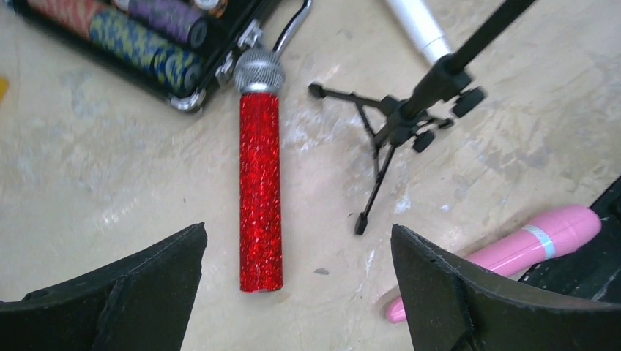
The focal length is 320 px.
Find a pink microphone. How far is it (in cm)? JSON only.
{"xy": [562, 229], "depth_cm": 30.5}
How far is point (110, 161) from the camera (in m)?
0.31
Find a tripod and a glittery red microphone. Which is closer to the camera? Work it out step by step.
Tripod: pixel (445, 82), depth: about 18.5 cm
Glittery red microphone: pixel (259, 73), depth: about 29.6 cm
Depths: 18.5 < 29.6
Closer to the camera: tripod
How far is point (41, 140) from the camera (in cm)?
30.7
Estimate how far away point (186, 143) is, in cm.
32.3
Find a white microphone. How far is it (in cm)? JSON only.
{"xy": [414, 16], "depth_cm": 35.2}
